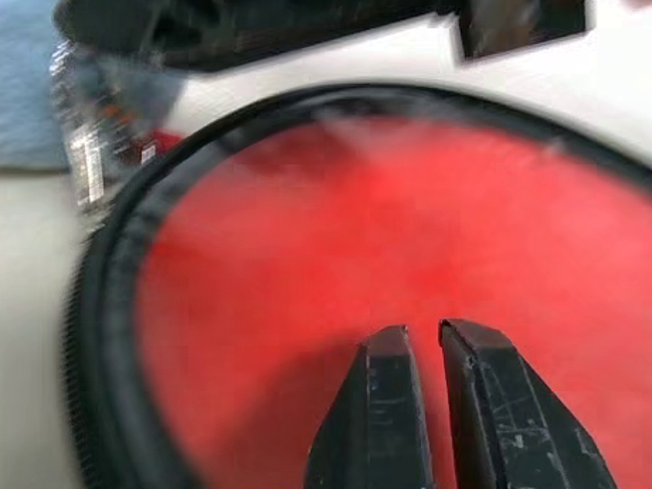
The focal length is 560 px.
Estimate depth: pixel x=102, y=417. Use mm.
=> 96 mm
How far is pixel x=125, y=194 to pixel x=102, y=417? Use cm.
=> 5.7 cm
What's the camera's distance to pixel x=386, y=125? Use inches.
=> 7.0 in
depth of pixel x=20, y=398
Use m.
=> 0.121 m
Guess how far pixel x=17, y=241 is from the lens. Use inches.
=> 5.9 in
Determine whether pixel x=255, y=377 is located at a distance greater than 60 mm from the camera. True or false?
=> true
